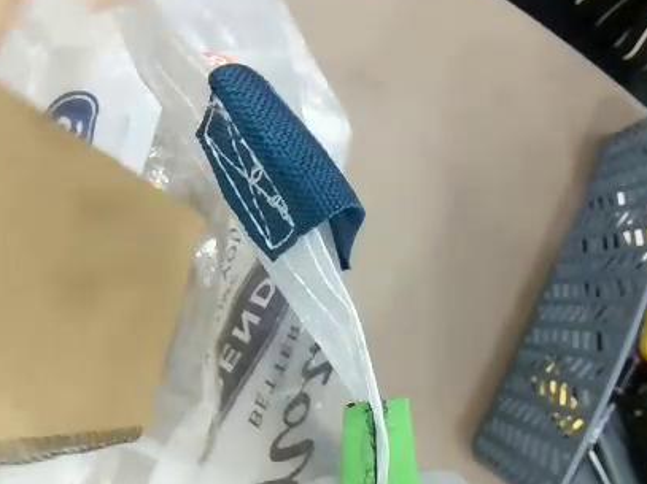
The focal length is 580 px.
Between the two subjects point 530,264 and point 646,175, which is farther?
point 530,264

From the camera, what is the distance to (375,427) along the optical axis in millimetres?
120

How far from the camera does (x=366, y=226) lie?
1.230 ft

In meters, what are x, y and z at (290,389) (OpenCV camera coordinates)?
(-0.020, 0.091, 0.349)

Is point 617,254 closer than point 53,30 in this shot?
Yes

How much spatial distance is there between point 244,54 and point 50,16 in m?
0.149

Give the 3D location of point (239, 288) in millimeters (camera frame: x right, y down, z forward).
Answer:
(-51, 28, 350)

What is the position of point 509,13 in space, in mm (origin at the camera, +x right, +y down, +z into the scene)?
(143, -179, 412)

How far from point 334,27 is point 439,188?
135 millimetres

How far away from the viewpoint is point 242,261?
35.2cm

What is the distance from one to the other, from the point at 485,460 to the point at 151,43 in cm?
35.0

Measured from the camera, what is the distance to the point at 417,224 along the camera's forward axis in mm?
379

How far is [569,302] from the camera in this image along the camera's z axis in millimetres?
339

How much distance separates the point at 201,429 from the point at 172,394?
0.028 meters

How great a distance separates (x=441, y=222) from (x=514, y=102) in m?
0.111

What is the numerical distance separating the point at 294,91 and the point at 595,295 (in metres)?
0.224

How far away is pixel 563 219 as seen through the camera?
1.293 feet

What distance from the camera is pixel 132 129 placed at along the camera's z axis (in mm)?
361

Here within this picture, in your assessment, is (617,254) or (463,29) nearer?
(617,254)

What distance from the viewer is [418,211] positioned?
380 millimetres

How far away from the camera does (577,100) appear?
0.409 m
